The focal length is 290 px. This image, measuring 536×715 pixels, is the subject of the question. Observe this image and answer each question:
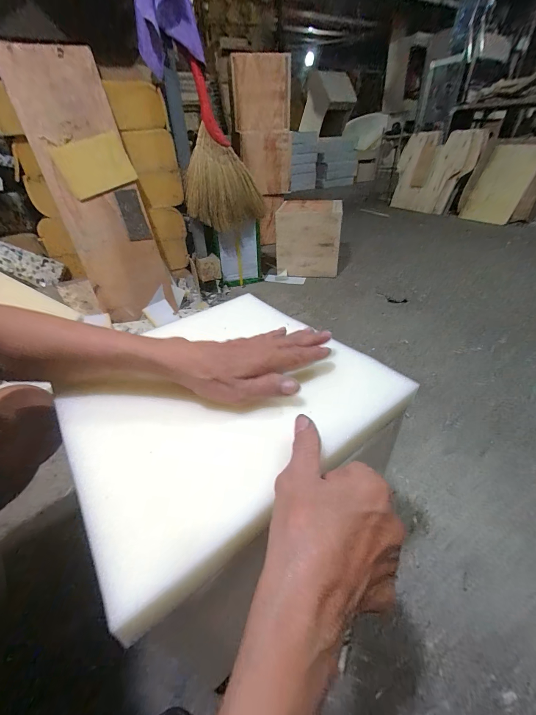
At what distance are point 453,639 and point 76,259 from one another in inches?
54.82

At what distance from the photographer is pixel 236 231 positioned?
131.4 cm

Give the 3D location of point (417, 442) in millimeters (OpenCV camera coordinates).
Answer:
(346, 198, 674)

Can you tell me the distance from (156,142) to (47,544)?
1180 millimetres

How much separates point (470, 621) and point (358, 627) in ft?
0.53

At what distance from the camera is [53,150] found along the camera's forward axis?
87.4 centimetres

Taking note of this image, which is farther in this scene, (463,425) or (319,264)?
(319,264)

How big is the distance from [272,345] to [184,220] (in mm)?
1088

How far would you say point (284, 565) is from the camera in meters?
0.16

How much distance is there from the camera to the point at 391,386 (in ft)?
1.01

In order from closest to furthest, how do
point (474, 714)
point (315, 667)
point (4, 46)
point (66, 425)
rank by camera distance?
point (315, 667), point (66, 425), point (474, 714), point (4, 46)

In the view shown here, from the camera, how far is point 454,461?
63.5cm

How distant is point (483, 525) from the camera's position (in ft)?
1.72

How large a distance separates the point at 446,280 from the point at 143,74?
57.38 inches

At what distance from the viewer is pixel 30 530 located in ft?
1.83

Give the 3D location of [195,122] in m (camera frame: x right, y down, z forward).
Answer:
(-0.366, -1.190, 1.476)

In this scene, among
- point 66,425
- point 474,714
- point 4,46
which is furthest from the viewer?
point 4,46

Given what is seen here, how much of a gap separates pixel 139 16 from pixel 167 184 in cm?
41.9

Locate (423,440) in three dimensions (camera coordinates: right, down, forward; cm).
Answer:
(36.2, 19.4, 67.9)

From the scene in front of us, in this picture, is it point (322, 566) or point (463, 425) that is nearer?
point (322, 566)

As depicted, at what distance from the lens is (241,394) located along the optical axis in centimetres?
27.4

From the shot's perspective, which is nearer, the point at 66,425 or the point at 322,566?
the point at 322,566

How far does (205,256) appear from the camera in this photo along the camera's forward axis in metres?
1.26
